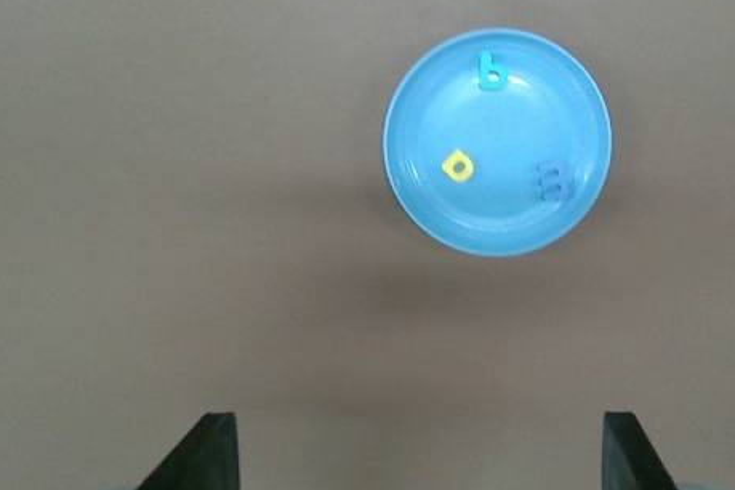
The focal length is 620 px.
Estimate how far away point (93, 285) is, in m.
0.583
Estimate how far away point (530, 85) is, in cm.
54.2
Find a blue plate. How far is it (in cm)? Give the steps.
Location: (497, 144)
Opposite edges: (383, 142), (610, 142)
Apparent span = 610 − 383 = 227 px
Physical span ≈ 19.6 cm
Distance = focal length × physical span / apparent span = 620 × 19.6 / 227 = 53.5 cm
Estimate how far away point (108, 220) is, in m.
0.570
